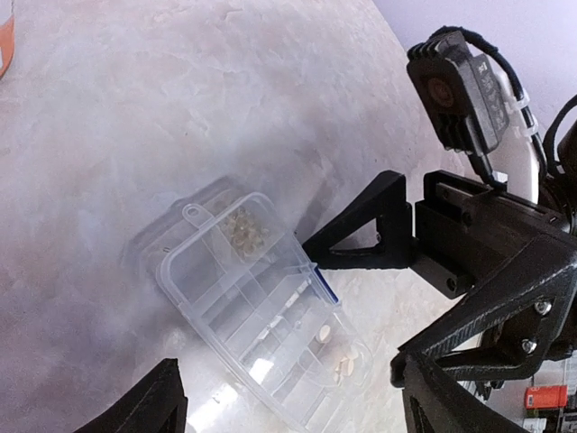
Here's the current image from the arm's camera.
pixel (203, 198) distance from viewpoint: 6.1 inches
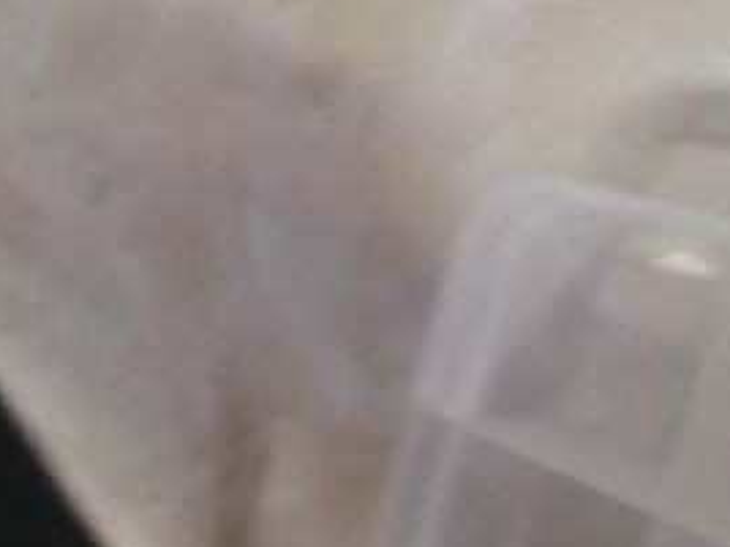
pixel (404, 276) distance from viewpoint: 7.0 inches
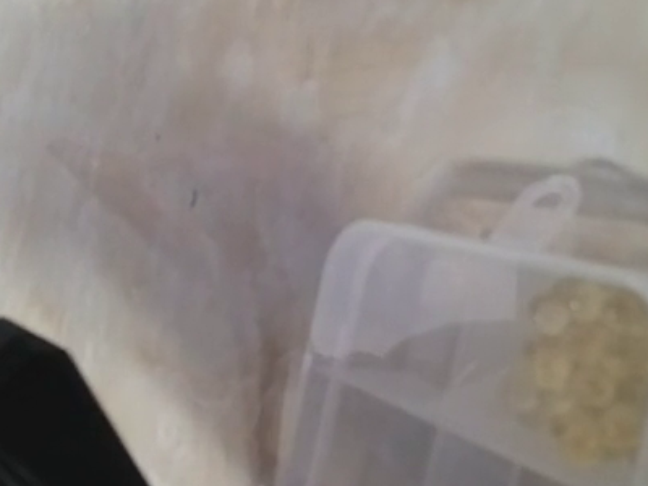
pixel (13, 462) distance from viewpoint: 4.5 inches
